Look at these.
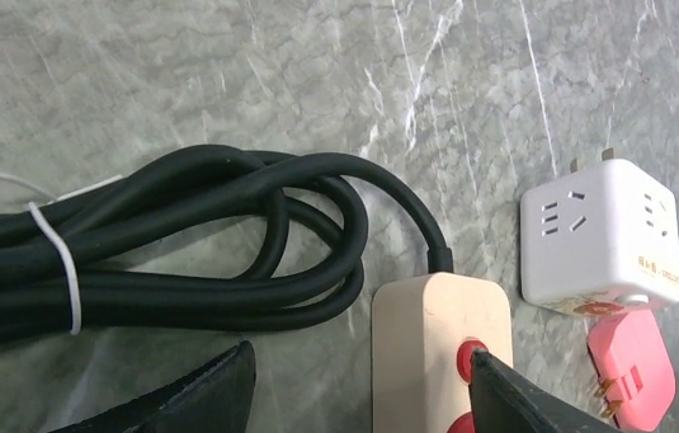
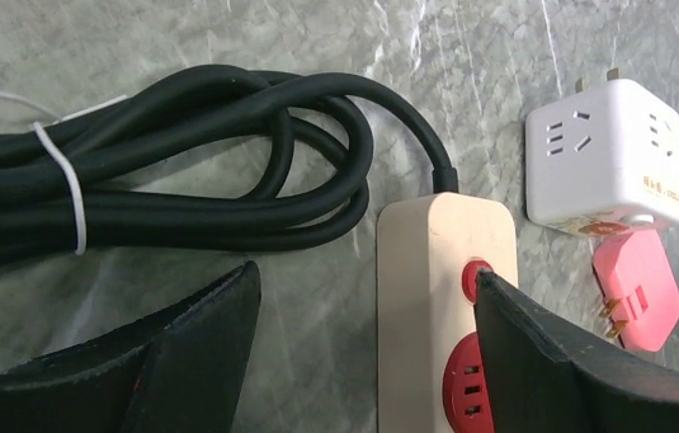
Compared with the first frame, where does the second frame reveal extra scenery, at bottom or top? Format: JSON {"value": "bottom"}
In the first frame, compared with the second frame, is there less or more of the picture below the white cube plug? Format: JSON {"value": "less"}
